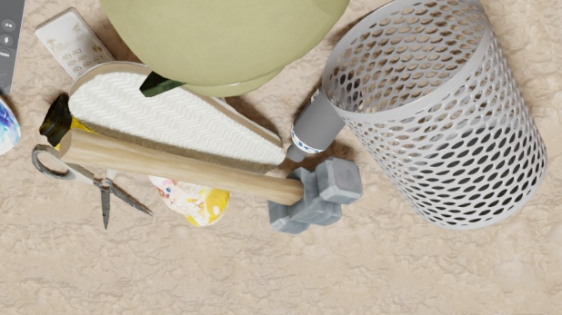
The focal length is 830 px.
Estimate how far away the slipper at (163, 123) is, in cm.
85.8
